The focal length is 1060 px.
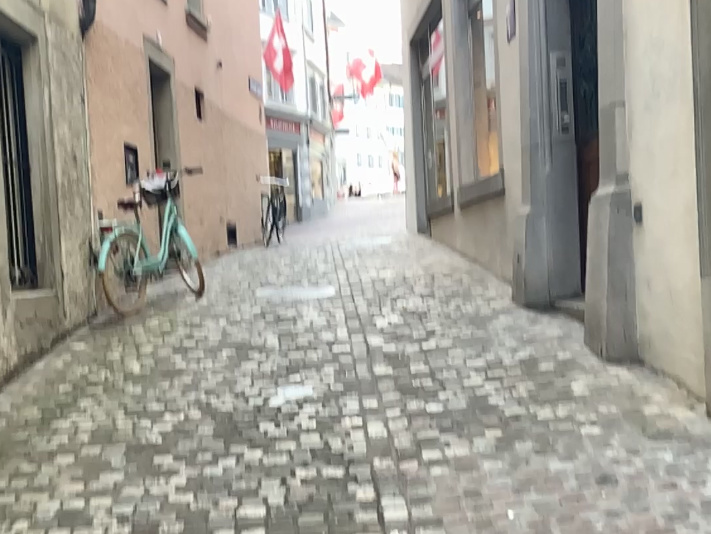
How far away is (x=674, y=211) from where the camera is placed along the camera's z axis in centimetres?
479

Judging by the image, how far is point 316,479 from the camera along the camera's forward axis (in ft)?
13.2

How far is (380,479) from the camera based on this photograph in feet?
13.0

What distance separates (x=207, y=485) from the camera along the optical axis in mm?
4016

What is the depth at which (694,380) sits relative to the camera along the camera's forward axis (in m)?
4.63

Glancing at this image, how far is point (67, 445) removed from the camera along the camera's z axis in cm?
461

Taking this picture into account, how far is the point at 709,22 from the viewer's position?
13.8 ft

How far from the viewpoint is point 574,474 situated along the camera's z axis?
3.83 meters
